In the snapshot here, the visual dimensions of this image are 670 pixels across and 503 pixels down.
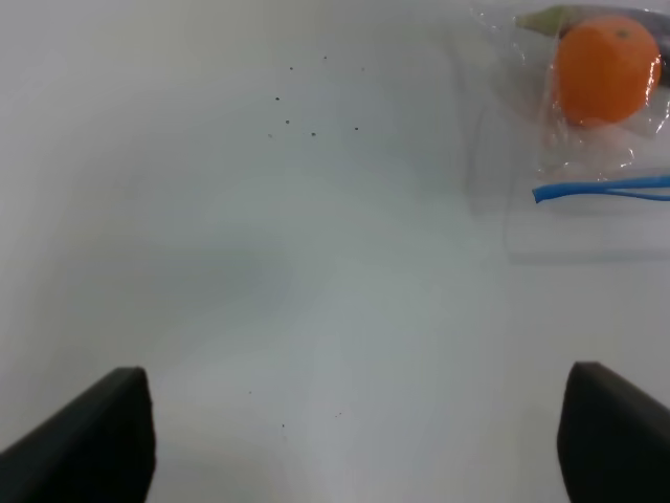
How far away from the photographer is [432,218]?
43.1 centimetres

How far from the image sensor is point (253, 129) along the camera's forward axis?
1.542ft

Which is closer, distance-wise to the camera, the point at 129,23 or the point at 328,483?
the point at 328,483

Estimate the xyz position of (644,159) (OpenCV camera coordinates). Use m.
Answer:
(0.220, -0.069, 0.464)

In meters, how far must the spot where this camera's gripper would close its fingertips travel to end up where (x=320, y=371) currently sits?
0.242

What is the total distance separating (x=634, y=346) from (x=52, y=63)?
464 mm

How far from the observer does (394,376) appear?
0.362 metres

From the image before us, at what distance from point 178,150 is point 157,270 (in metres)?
0.101

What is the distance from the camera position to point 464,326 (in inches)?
15.07

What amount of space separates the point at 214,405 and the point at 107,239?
13.7cm

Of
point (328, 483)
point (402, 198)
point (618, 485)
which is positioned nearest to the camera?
point (618, 485)

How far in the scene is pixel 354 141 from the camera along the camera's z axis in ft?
1.534

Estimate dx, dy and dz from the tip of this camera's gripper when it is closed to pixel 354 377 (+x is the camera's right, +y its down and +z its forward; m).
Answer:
(0.004, 0.039, 0.237)

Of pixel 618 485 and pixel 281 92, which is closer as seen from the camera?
pixel 618 485

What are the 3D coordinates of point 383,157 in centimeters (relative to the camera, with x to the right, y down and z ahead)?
(3.1, -7.1, 46.0)

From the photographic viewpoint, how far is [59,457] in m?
0.089

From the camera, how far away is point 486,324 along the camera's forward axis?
1.259ft

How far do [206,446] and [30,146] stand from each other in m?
0.258

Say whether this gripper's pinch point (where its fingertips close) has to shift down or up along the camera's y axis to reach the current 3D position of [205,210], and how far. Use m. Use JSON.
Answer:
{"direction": "up", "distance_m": 0.061}

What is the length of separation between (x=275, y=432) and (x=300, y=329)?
0.209 feet

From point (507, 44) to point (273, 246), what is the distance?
0.926 ft

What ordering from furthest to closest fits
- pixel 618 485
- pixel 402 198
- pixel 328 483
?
pixel 402 198
pixel 328 483
pixel 618 485

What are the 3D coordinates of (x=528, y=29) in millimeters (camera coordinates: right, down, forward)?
(162, -195, 554)

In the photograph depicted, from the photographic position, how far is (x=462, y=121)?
48.5 centimetres

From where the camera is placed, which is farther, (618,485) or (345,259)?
(345,259)

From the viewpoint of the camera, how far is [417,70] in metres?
0.515

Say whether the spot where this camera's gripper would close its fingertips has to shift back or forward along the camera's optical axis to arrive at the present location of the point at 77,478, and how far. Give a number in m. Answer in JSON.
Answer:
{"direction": "back", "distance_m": 0.031}
